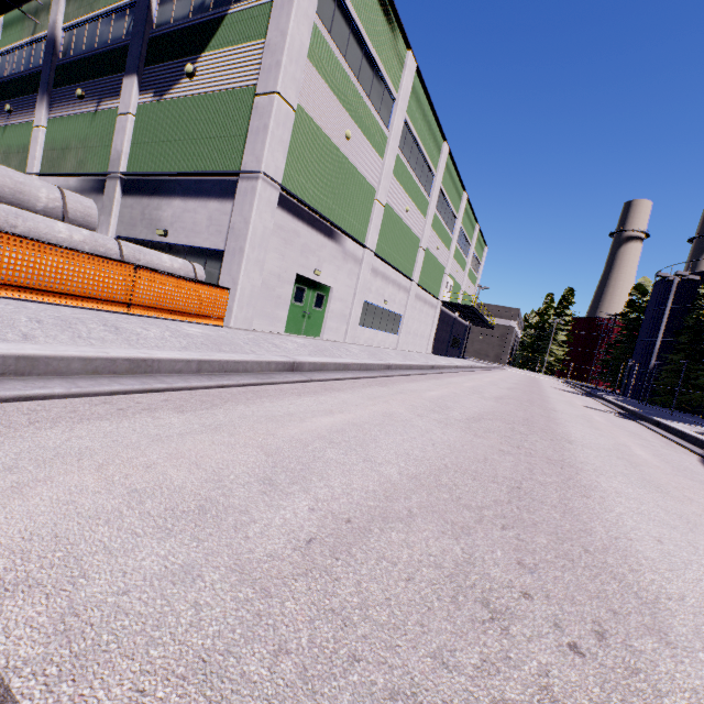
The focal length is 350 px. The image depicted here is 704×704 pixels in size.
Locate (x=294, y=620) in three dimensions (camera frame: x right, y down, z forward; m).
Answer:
(-0.20, 0.95, 1.24)

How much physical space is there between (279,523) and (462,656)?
3.14ft

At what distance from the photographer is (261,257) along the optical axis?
39.4 feet

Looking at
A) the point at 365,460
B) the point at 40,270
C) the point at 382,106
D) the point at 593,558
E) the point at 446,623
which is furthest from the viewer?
the point at 382,106

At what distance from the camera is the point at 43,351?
9.68 feet

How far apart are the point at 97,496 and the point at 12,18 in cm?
3406

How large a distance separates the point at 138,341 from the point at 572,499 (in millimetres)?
7145

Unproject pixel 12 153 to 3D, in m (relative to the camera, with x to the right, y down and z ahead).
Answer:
(-19.54, -11.43, 20.27)

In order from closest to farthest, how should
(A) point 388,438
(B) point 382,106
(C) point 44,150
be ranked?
(A) point 388,438, (B) point 382,106, (C) point 44,150

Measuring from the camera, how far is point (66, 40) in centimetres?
1812

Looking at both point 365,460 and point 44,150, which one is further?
point 44,150

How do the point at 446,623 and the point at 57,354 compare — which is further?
the point at 57,354

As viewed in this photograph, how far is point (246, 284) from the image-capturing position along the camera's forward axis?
11.7 m

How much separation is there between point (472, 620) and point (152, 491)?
5.29ft

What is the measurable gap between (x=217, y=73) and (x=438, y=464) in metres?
15.6

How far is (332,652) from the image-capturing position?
115cm

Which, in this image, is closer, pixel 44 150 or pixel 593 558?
pixel 593 558

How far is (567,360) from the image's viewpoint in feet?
223

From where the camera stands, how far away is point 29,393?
259 cm

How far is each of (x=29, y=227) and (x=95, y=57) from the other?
590 inches

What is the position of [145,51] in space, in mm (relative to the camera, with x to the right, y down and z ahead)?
(-8583, -12520, 14648)

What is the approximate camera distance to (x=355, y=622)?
129 cm

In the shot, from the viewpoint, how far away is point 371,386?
685 centimetres
